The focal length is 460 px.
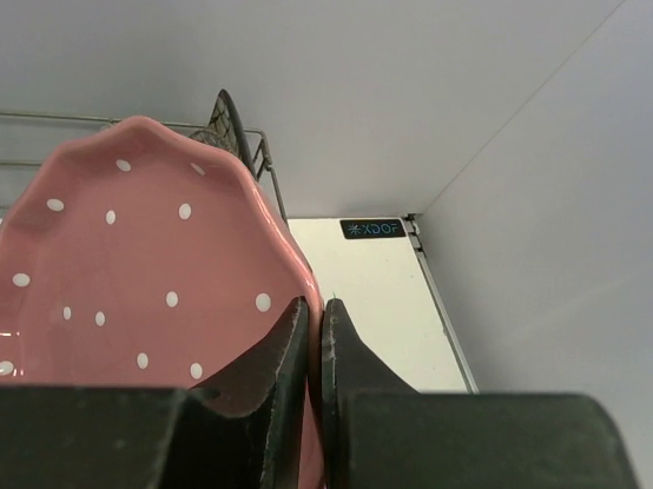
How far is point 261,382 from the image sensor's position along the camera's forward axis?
8.0 cm

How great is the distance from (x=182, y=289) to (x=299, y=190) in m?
0.455

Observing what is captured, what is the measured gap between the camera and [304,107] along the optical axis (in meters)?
0.494

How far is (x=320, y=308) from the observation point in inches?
5.20

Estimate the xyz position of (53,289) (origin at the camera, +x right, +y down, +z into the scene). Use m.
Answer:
(-0.129, 0.021, 0.218)

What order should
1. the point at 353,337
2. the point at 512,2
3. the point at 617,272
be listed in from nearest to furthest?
the point at 353,337 < the point at 512,2 < the point at 617,272

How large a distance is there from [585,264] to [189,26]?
1.562 feet

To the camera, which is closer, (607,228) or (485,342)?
(607,228)

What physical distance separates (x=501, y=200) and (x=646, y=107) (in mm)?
202

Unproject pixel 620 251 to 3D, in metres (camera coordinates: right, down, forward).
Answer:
(0.316, 0.008, 0.484)

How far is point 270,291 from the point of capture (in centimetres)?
15.8

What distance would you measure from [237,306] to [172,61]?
0.316 metres

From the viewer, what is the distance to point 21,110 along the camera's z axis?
40.3 cm

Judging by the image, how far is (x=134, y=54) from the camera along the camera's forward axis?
0.388 meters

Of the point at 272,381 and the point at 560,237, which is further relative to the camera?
the point at 560,237

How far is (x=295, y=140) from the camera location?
21.13 inches

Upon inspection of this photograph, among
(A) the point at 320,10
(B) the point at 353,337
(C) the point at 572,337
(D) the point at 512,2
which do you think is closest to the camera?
(B) the point at 353,337

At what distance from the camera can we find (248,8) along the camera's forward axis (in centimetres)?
38.0

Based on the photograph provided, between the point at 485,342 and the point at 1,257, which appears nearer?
the point at 1,257

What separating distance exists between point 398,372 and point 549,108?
0.378 meters

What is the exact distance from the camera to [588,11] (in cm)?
46.9

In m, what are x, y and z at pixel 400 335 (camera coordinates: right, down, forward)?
(0.101, 0.125, 0.630)

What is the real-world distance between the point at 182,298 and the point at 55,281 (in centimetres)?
8.2
